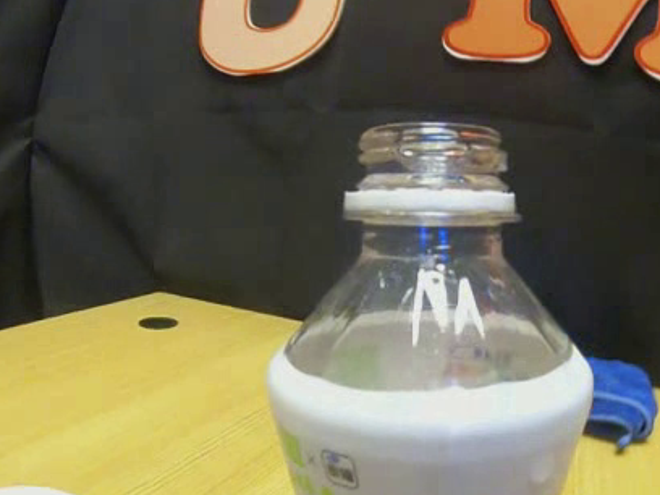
(1) Which one is closer up, the surface at <259, 126> or the surface at <508, 73>?
Solution: the surface at <508, 73>
(2) The surface at <405, 283> and the surface at <207, 319>: which of them is farther from the lens?
Solution: the surface at <207, 319>
(3) Distance to the surface at <646, 473> exceeds distance to the surface at <401, 162> by how much? No need to be exact.
Solution: 210 mm
(4) depth from camera for the surface at <655, 482>
No need to be exact.
Solution: 280 mm
